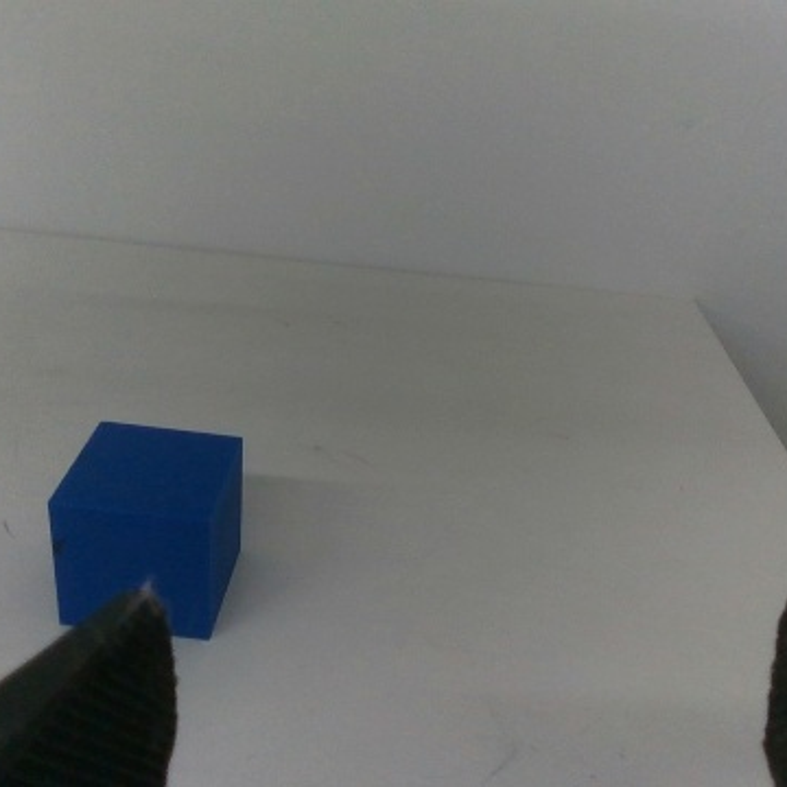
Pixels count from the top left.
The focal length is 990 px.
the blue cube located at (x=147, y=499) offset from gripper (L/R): left 9.7 cm
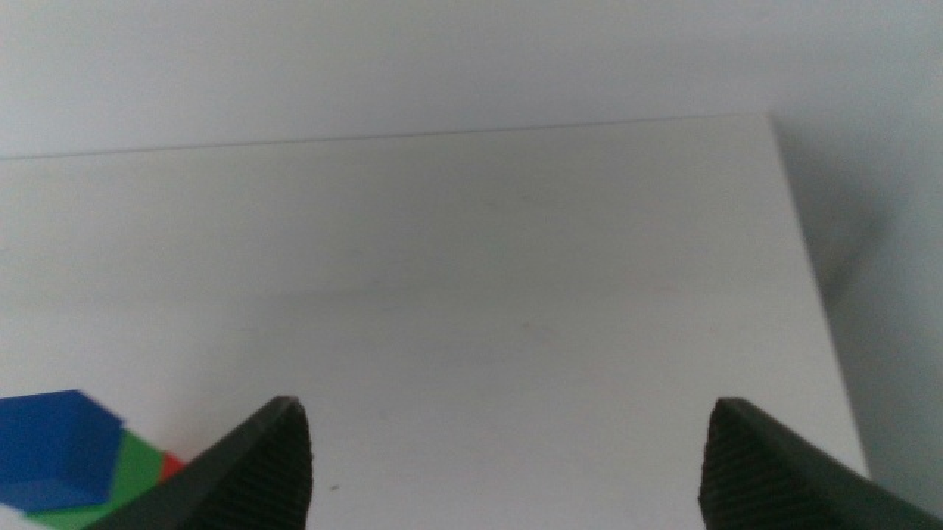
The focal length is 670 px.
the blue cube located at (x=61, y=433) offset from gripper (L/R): left 22.6 cm
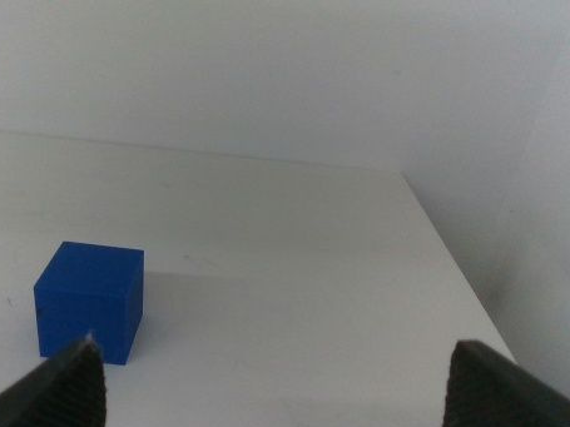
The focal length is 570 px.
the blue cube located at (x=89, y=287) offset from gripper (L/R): left 9.7 cm
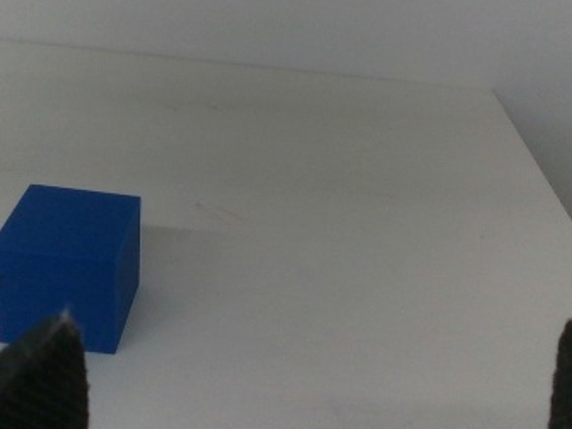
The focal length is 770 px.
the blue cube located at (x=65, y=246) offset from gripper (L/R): left 9.7 cm
